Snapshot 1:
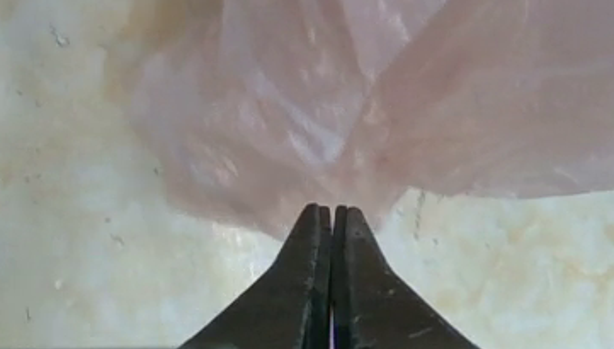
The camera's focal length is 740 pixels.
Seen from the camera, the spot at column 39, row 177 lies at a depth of 202 mm.
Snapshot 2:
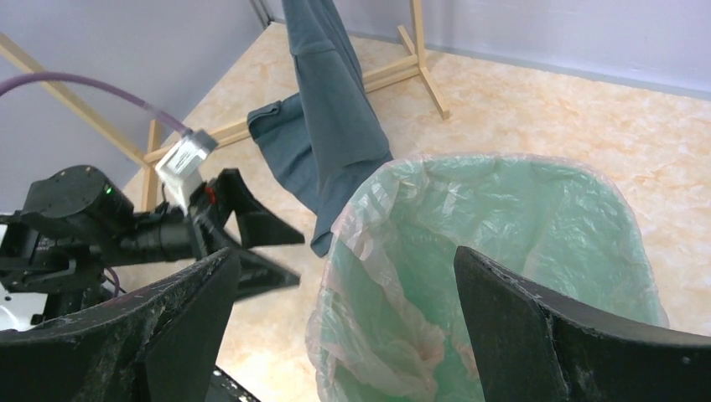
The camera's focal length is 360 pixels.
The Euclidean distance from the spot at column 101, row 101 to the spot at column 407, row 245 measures 725 mm.
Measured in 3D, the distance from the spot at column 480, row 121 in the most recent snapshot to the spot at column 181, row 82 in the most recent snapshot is 678 mm.
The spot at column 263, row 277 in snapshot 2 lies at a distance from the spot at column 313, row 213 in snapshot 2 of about 270 mm.
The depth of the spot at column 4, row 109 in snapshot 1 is 197 mm.
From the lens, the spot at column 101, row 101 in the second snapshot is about 724 mm away.
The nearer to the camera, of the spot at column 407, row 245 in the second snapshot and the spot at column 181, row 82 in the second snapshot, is the spot at column 407, row 245 in the second snapshot.
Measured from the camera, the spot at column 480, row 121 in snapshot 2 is 632 mm away.
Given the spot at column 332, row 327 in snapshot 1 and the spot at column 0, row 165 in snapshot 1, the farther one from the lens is the spot at column 0, row 165 in snapshot 1.
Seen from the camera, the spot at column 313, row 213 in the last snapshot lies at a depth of 619 mm.
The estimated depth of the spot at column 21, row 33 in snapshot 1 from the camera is 199 mm.
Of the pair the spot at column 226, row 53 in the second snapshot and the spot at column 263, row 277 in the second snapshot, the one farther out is the spot at column 226, row 53 in the second snapshot.
